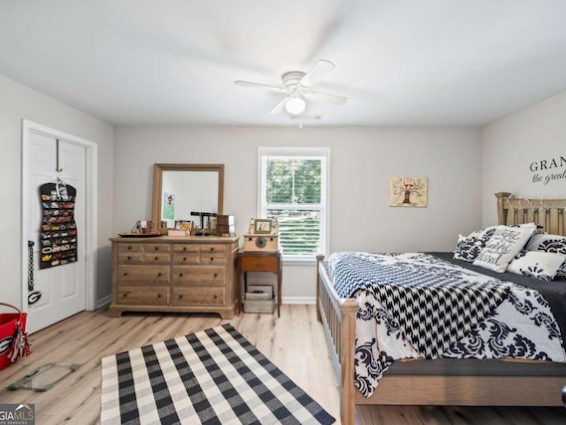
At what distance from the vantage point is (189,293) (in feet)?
10.6

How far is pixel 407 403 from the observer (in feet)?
5.41

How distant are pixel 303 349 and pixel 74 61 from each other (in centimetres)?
300

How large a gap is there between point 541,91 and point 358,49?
1.95m

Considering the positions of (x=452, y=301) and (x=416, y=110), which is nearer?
(x=452, y=301)

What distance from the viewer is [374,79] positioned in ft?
7.67

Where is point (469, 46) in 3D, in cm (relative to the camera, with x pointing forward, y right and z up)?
(185, 126, 112)

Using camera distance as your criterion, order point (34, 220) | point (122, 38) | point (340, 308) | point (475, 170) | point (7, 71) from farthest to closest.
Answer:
point (475, 170)
point (34, 220)
point (7, 71)
point (122, 38)
point (340, 308)

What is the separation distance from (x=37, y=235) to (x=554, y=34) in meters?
4.56

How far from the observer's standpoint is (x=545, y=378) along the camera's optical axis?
1.64 m

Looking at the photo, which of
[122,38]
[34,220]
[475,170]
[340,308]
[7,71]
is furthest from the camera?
[475,170]

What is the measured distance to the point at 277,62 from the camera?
6.80ft

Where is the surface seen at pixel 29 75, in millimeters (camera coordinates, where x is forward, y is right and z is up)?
(2397, -2137, 1158)

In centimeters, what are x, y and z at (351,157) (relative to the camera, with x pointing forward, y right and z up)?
(368, 92, 73)

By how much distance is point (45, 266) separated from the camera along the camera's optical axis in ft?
9.69

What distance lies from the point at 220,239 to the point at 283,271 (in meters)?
1.02

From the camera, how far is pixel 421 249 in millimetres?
3635

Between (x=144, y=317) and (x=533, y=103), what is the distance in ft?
15.8

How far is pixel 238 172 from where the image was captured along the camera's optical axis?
376 cm

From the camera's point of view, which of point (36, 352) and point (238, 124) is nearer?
point (36, 352)

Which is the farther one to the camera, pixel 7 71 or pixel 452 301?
pixel 7 71

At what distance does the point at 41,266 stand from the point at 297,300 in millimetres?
2877

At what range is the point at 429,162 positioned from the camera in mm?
3612
